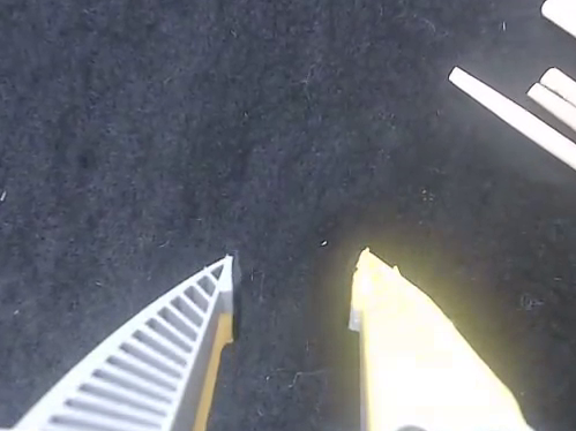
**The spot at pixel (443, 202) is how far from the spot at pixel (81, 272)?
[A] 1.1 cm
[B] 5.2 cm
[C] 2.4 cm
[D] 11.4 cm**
D

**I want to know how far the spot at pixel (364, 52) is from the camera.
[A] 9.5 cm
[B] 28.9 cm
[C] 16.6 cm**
C

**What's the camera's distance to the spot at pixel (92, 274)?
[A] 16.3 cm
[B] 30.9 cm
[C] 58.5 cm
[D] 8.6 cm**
A

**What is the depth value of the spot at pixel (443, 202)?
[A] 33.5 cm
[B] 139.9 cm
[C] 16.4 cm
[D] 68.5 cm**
C

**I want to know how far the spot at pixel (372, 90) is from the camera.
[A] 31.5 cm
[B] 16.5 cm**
B

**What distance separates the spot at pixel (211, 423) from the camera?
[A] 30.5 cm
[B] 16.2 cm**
B

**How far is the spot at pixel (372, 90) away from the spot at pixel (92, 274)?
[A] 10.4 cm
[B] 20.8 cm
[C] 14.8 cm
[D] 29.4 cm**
A

